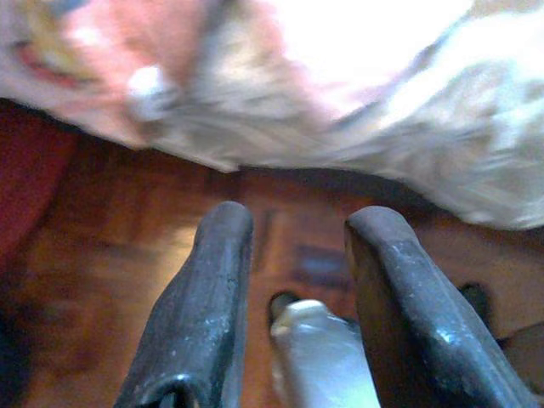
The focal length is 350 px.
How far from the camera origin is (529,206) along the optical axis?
0.358 meters

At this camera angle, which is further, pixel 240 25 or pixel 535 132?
pixel 535 132

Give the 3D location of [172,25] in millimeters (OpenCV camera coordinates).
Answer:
(-72, -129, 246)

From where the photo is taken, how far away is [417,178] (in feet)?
1.260

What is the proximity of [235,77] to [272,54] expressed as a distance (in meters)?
0.039

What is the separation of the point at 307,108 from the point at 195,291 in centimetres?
23.4

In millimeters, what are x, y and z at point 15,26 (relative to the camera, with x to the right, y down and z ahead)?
(-202, -139, 268)

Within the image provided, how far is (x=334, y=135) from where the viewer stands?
1.018ft

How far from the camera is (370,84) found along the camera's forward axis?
0.267 meters

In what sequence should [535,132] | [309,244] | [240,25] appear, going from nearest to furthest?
[240,25]
[535,132]
[309,244]

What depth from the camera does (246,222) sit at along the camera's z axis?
88 mm

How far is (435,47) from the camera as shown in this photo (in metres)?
0.255

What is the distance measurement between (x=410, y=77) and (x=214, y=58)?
15.7cm

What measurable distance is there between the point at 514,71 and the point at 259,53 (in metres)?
0.199

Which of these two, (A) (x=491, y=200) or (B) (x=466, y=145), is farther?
(A) (x=491, y=200)

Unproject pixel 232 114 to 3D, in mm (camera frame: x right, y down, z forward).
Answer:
(-36, -81, 314)

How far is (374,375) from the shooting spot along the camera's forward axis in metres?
0.079

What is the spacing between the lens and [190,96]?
0.298m

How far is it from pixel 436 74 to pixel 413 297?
0.845ft

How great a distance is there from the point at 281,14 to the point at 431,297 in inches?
9.22

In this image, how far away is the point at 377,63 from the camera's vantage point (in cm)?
26.3

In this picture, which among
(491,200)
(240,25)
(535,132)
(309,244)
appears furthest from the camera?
(309,244)
